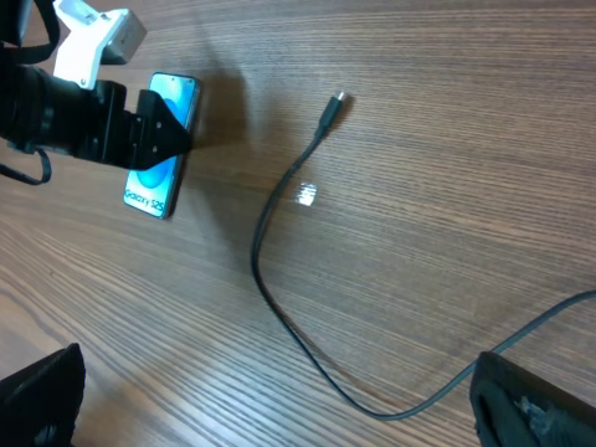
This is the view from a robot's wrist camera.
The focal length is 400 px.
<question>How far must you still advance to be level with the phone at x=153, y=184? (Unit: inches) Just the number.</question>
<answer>12.6</answer>
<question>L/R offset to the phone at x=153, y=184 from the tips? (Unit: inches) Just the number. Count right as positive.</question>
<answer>-5.1</answer>
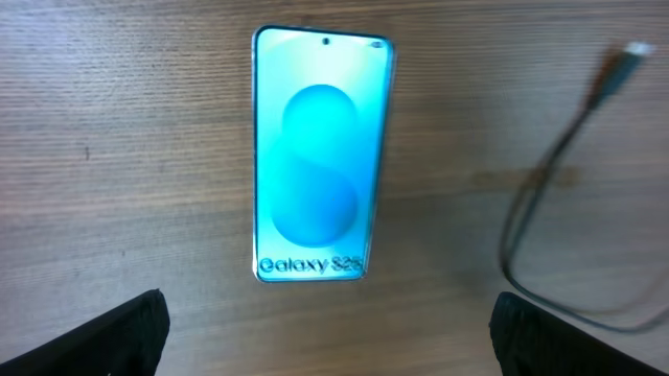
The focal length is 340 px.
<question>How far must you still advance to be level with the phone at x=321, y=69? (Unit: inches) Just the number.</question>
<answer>4.2</answer>
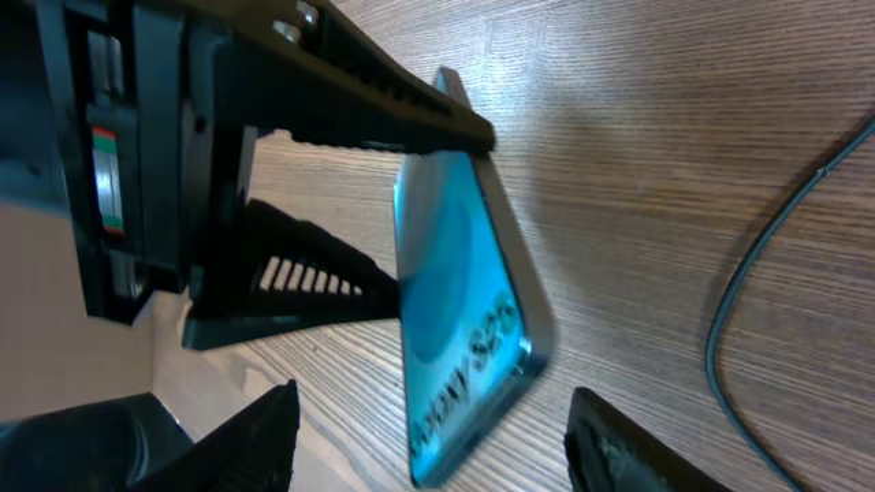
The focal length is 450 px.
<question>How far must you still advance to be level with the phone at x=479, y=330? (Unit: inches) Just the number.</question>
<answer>0.2</answer>
